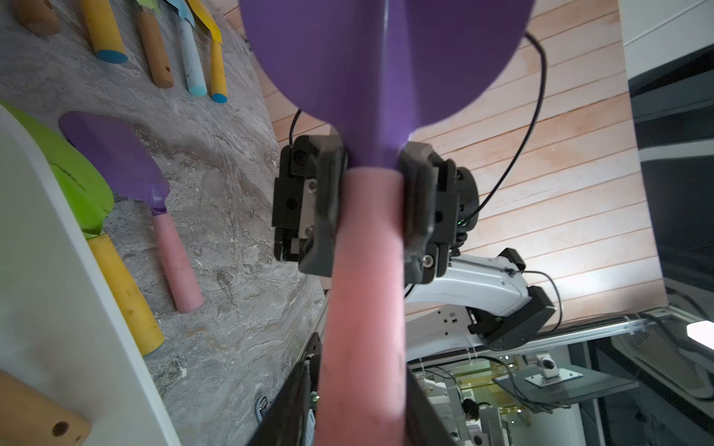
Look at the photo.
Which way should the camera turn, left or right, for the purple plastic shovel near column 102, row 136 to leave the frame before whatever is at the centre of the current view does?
right

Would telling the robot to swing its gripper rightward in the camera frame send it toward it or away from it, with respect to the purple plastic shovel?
away from it

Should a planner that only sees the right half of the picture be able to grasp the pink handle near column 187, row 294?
no

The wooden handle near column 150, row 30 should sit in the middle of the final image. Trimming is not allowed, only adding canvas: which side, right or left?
left

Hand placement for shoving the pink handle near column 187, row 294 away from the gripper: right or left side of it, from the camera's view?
right

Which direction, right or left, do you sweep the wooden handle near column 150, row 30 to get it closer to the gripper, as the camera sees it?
right

